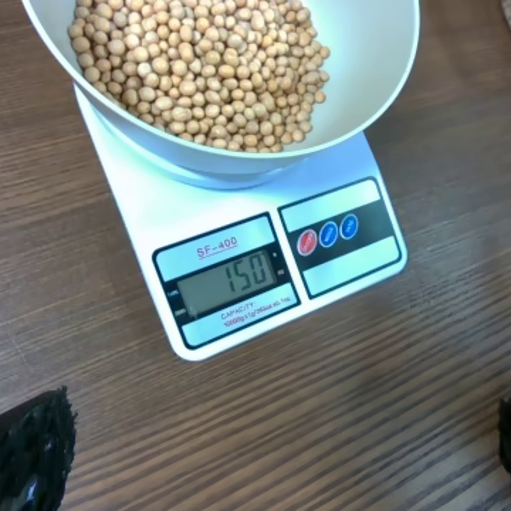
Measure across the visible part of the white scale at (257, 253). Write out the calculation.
True size ≈ 15.0 cm
Opposite edges: (127, 229), (365, 139)
Size in pixels = sqrt((365 - 127)^2 + (229 - 139)^2) = 254 px
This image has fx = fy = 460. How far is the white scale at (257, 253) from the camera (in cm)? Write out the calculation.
Depth = focal length * true size / size in pixels = 460 * 15.0 / 254 = 27.2 cm
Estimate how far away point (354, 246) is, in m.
0.28
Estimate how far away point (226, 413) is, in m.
0.25
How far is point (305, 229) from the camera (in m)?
0.27
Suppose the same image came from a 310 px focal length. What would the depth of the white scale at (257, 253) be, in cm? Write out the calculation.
Depth = focal length * true size / size in pixels = 310 * 15.0 / 254 = 18.3 cm
